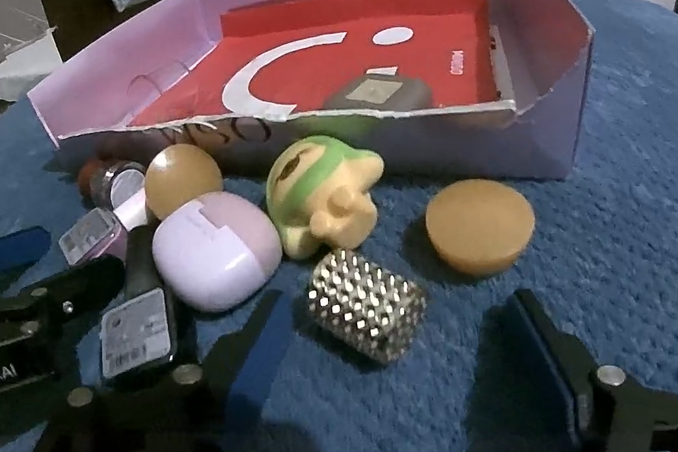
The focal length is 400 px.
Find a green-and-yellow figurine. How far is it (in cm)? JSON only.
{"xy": [324, 198], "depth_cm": 13.2}
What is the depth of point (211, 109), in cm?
24.8
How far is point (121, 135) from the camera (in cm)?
16.5
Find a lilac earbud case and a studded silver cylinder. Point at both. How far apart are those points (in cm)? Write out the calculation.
Lilac earbud case: pixel (216, 247), depth ~ 12.5 cm
Studded silver cylinder: pixel (366, 305), depth ~ 10.6 cm
Difference in the image plane ~ 5.4 cm
Depth difference = 12.5 - 10.6 = 1.9 cm
Straight-line distance = sqrt(difference in the image plane**2 + depth difference**2) = sqrt(5.4**2 + 1.9**2) = 5.7 cm
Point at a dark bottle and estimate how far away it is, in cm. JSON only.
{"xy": [142, 322], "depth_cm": 10.7}
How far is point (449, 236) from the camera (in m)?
0.130
